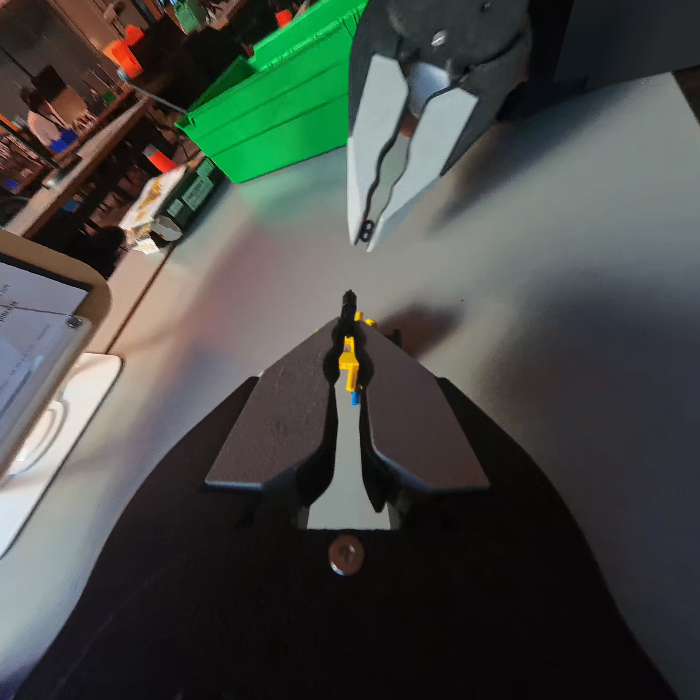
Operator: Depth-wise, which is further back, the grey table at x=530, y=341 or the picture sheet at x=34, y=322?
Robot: the picture sheet
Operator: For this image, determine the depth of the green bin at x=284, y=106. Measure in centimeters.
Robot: 35.4 cm
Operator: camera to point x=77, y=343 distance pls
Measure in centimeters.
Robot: 28.9 cm
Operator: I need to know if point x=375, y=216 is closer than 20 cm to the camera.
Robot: no
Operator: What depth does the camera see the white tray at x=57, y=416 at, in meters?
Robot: 0.354 m
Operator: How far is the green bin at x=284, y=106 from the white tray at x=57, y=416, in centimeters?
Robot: 46.4 cm
